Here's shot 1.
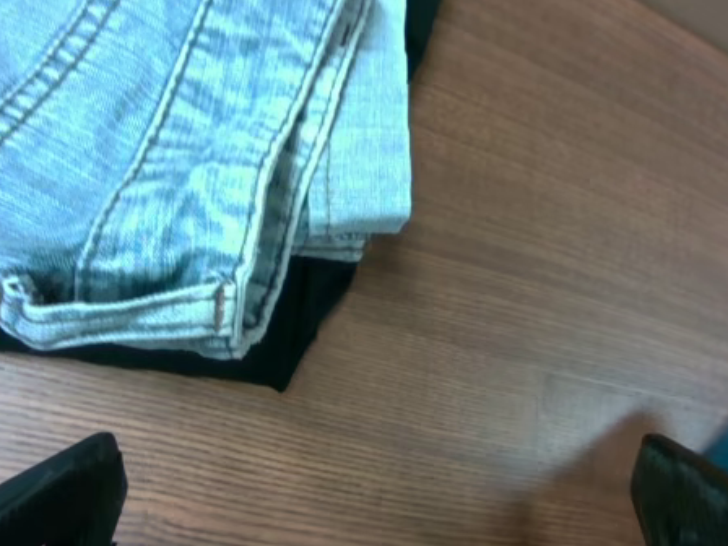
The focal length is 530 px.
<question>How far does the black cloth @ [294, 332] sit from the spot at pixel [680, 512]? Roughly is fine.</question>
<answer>14 centimeters.</answer>
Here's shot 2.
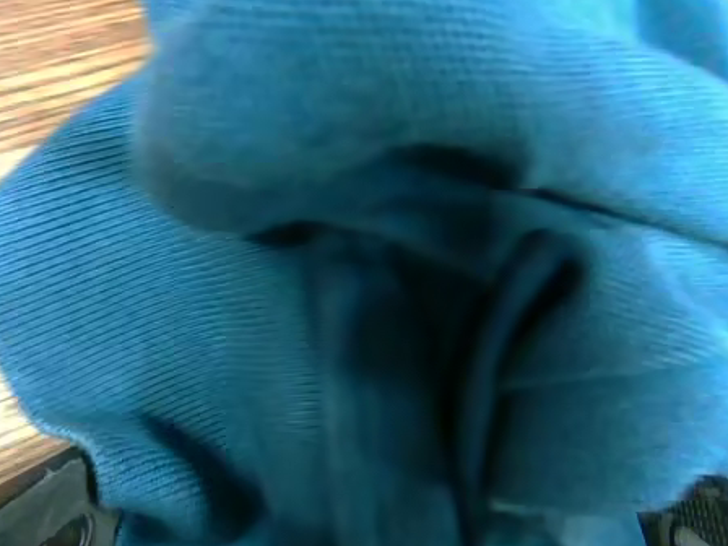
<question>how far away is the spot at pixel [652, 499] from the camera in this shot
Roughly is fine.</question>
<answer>8 centimeters.</answer>
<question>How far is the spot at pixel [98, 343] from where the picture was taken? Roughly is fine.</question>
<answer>10 centimeters.</answer>
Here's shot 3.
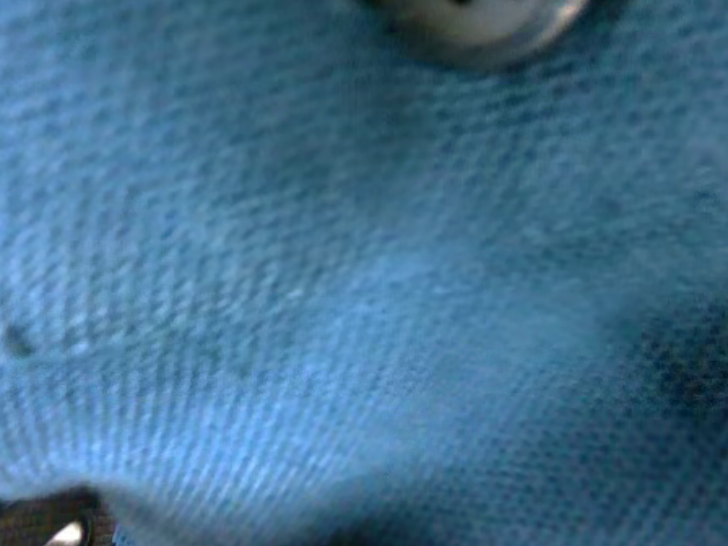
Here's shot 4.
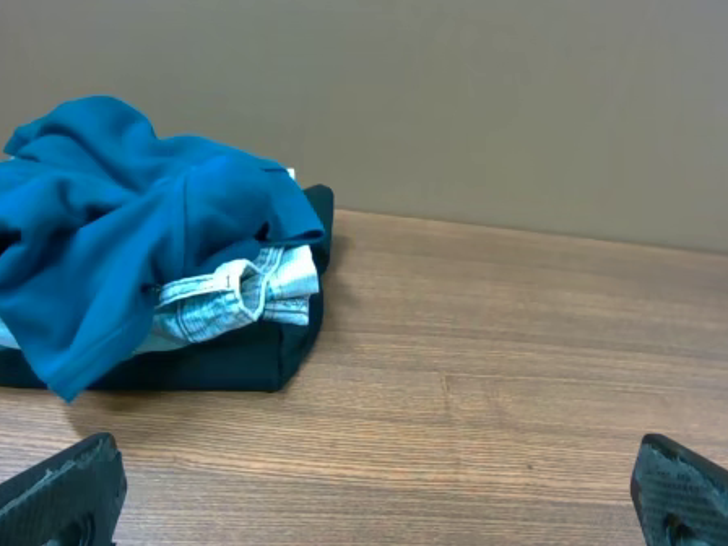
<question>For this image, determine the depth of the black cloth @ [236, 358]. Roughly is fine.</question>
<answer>34 centimeters.</answer>
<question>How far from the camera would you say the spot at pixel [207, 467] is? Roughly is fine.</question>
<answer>29 centimeters.</answer>
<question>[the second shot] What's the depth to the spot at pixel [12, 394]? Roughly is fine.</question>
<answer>10 centimeters.</answer>
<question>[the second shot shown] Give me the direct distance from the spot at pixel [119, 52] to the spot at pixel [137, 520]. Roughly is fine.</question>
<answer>9 centimeters.</answer>
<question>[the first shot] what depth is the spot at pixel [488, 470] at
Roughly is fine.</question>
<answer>24 centimeters.</answer>
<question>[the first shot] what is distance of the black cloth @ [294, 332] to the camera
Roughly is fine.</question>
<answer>20 centimeters.</answer>
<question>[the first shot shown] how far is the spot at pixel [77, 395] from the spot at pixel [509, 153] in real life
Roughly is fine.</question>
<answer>24 centimeters.</answer>
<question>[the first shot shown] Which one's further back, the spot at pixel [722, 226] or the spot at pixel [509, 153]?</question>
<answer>The spot at pixel [722, 226].</answer>
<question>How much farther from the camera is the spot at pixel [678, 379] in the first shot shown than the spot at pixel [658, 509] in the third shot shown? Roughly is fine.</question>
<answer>22 centimeters.</answer>
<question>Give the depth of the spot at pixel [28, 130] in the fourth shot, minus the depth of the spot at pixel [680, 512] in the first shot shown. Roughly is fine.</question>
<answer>38 centimeters.</answer>
